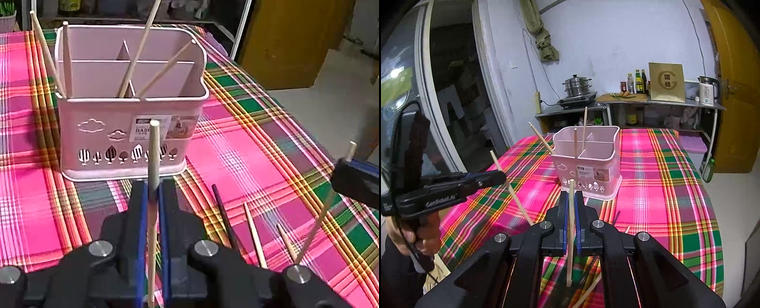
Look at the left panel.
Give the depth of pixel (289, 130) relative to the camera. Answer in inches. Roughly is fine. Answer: It's 18 in away.
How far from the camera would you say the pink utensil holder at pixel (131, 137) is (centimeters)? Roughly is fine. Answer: About 29 cm from the camera.
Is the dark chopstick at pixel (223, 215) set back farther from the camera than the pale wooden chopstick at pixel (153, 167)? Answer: Yes.
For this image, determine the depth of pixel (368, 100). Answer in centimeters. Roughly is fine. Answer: 234 cm or so.
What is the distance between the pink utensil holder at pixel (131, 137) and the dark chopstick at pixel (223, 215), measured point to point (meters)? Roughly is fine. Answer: About 0.13 m.
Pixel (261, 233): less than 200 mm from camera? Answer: No.
